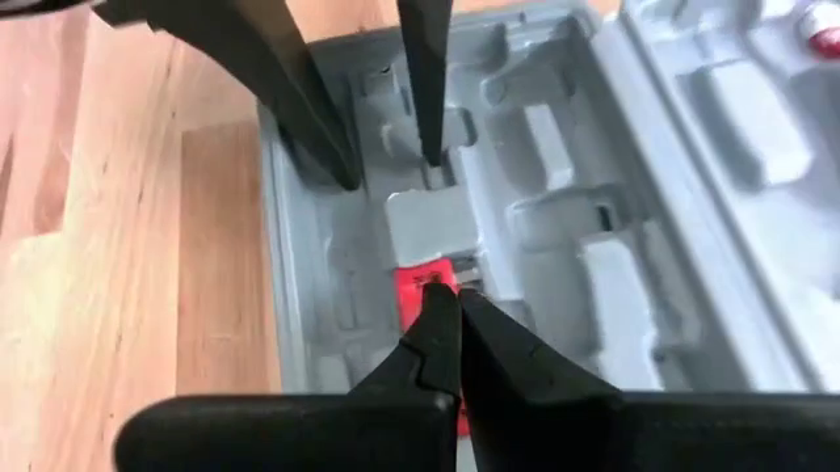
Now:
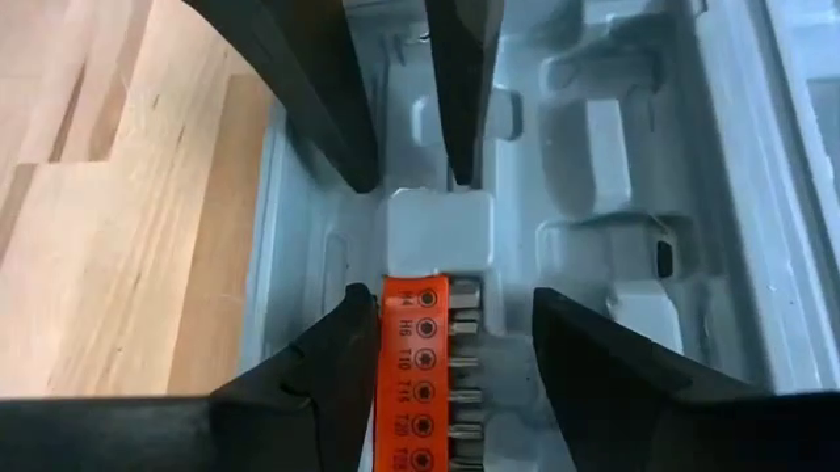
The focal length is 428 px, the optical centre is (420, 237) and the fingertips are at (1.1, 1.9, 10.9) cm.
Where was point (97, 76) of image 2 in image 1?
[30, 149]
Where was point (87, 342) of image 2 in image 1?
[71, 415]
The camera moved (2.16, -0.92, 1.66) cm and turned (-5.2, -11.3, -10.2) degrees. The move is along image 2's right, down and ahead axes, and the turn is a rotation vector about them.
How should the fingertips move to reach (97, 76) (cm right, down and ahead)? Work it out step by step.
Same point in image 1: (30, 149)
Lens distortion: small
With the camera's turn undone = (30, 149) rotated by (5.2, 11.3, 10.2) degrees = (176, 69)
Shift in x = 176 − 97 = 79 px
Pixels from centre = 176 − 420 = -244 px
Depth = (focal length × move right − pixels from centre × move ahead) ÷ shift = (428 × 2.16 − (-244) × 1.66) ÷ 79 = (924.48 − (-405.04)) ÷ 79 = 1329.52 ÷ 79 = 16.8 cm
Right of the camera ≈ -12.9 cm
Down from the camera ≈ -6.4 cm
From the fingertips = (right, down, depth) − fingertips = (-12.9, -6.4, 16.8) − (1.1, 1.9, 10.9) = (-14.0, -8.3, 5.9) cm
Between the fingers? no
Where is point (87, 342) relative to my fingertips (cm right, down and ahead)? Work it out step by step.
Same point in image 1: (71, 415)
Lens distortion: small
With the camera's turn undone = (71, 415) rotated by (5.2, 11.3, 10.2) degrees = (182, 304)
Shift in x = 182 − 87 = 95 px
Pixels from centre = 182 − 420 = -238 px
Depth = (focal length × move right − pixels from centre × move ahead) ÷ shift = (428 × 2.16 − (-238) × 1.66) ÷ 95 = (924.48 − (-395.08)) ÷ 95 = 1319.56 ÷ 95 = 13.9 cm
Right of the camera ≈ -11.0 cm
Down from the camera ≈ 3.5 cm
From the fingertips = (right, down, depth) − fingertips = (-11.0, 3.5, 13.9) − (1.1, 1.9, 10.9) = (-12.1, 1.6, 3.0) cm
Between the fingers? no
